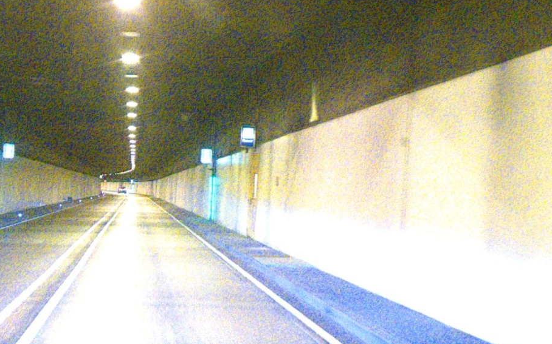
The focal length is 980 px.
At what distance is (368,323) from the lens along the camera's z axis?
10697mm

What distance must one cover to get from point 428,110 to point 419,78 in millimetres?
592

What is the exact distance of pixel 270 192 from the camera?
84.6ft

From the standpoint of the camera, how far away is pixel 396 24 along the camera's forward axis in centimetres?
1393

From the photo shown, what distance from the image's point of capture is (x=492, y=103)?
400 inches

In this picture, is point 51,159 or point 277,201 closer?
point 277,201

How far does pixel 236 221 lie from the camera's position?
34.1m

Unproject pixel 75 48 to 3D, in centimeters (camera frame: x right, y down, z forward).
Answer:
(-518, -306, 2503)

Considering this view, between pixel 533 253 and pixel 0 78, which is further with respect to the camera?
pixel 0 78

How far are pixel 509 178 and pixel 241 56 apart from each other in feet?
57.4

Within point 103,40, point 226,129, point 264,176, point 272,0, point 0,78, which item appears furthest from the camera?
point 226,129

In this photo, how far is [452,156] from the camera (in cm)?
1130

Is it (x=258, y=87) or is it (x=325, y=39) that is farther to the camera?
(x=258, y=87)

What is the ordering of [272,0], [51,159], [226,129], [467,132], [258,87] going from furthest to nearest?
[51,159] → [226,129] → [258,87] → [272,0] → [467,132]

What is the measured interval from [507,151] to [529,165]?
0.53 metres

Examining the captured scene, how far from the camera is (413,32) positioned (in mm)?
12949

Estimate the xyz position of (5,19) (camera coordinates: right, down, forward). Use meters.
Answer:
(-5.77, -3.12, 20.58)

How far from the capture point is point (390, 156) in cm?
1396

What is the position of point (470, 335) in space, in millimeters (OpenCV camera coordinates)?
(1914, 1546, 9978)

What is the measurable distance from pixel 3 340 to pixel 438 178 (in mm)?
5339

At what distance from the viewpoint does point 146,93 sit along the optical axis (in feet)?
113

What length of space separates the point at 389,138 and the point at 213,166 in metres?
30.4

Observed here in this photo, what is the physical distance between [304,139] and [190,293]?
7117 millimetres
